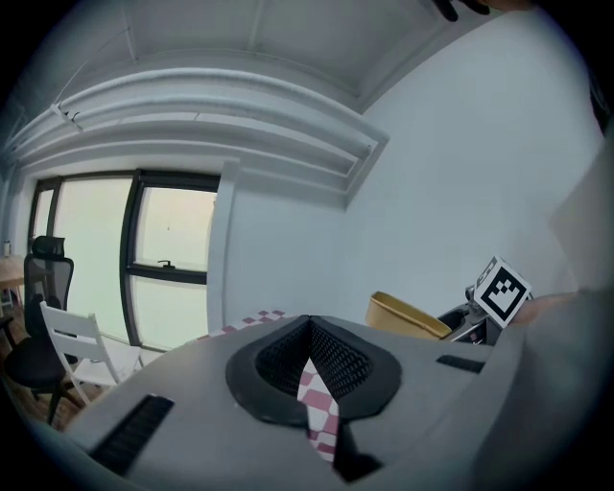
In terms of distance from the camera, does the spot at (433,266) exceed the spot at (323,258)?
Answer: no
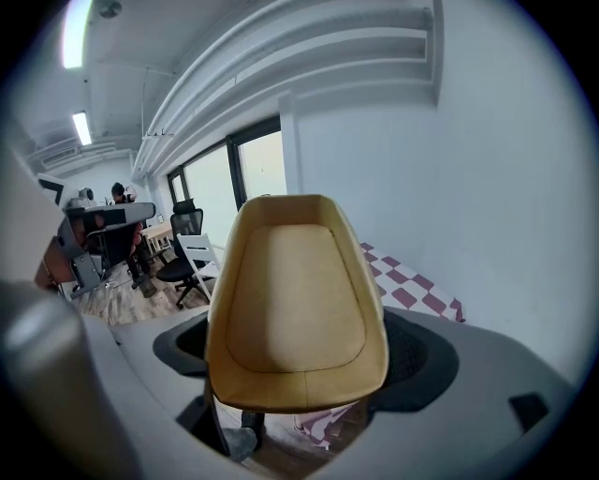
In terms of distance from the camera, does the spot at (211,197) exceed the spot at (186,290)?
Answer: yes
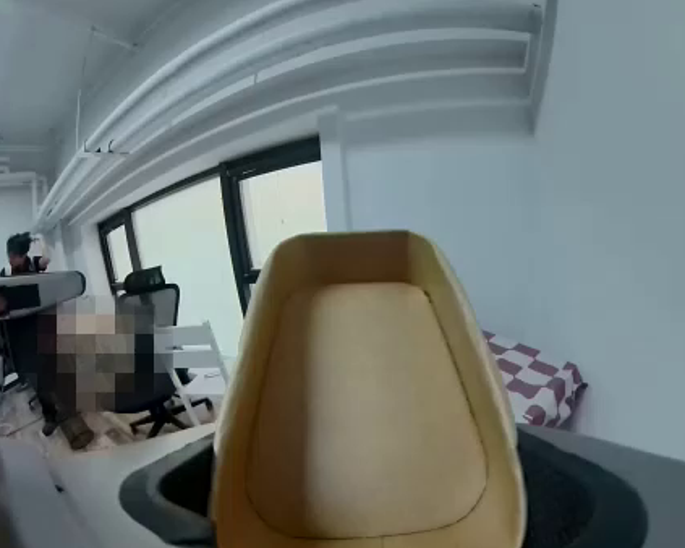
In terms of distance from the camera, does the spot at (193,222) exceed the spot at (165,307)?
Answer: yes
